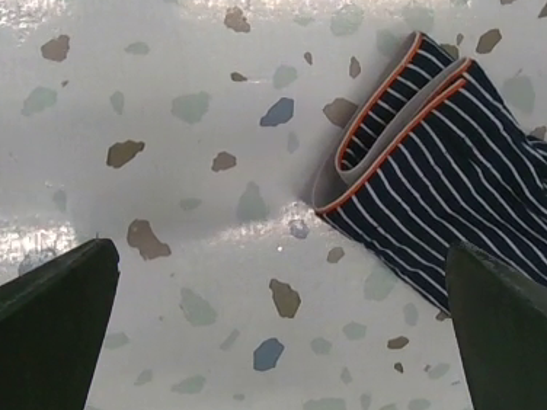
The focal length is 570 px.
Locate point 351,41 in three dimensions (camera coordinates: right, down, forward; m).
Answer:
(0.032, -0.067, 0.226)

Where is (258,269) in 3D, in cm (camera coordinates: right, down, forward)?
(-0.6, 2.7, 24.1)

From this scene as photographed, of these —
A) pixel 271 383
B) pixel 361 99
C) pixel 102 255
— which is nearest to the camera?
pixel 102 255

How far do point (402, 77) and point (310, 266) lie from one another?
0.289 feet

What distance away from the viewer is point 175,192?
22.7 cm

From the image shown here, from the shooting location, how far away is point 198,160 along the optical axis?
0.226 m

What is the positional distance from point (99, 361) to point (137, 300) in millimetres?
29

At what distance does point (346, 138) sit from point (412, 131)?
2.8 centimetres

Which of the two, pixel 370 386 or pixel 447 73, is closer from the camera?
pixel 447 73

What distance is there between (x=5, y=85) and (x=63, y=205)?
1.90 inches

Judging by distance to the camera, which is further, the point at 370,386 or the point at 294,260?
the point at 370,386

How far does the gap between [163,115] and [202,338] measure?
93 millimetres

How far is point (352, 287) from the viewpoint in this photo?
0.824 ft

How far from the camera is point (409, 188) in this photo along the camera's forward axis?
217 millimetres

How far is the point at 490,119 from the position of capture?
21.6cm

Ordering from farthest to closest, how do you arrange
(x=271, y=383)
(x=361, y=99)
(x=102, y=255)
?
(x=271, y=383), (x=361, y=99), (x=102, y=255)

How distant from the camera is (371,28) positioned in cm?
22.7

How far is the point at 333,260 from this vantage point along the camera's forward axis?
0.247m

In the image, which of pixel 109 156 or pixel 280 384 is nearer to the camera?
pixel 109 156

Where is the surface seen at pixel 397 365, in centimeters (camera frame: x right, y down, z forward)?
(5.8, 7.4, 26.5)

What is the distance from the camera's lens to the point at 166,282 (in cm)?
23.4

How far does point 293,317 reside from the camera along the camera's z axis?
0.816 ft

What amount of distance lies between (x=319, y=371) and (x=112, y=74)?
0.502 ft
